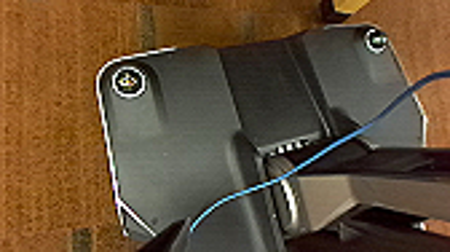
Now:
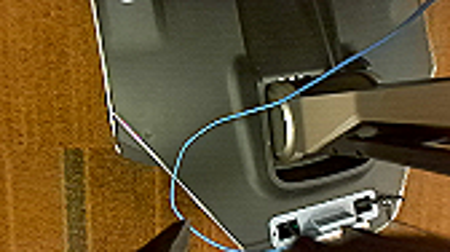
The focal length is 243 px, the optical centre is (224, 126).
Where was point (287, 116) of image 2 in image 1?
[289, 195]
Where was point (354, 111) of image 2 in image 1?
[350, 194]
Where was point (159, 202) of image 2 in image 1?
out of view
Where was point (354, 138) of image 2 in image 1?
[355, 217]
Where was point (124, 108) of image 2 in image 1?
[130, 196]
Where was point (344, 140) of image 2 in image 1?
[345, 218]
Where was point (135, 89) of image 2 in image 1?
[140, 176]
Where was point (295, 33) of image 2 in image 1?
[286, 102]
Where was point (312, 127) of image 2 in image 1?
[312, 204]
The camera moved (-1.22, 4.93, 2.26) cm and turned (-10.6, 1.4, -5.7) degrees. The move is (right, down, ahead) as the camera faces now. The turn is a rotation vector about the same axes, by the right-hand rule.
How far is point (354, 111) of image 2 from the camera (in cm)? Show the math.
Same point in image 1: (350, 194)
Lens distortion: small
With the camera's turn undone = (350, 194) rotated by (10.6, -1.4, 5.7) degrees = (333, 158)
Shift in y = 158 - 111 = 47 px
Pixels from centre = 158 - 126 = 32 px
Depth = (focal length * move down - pixels from centre * move ahead) / shift = (243 * 4.93 - 32 * 2.26) / 47 = (1197.99 - 72.32) / 47 = 1125.67 / 47 = 24.0 cm
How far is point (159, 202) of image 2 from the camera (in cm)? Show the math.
Same point in image 1: out of view, so can't triangulate
Depth by eye: about 68.0 cm
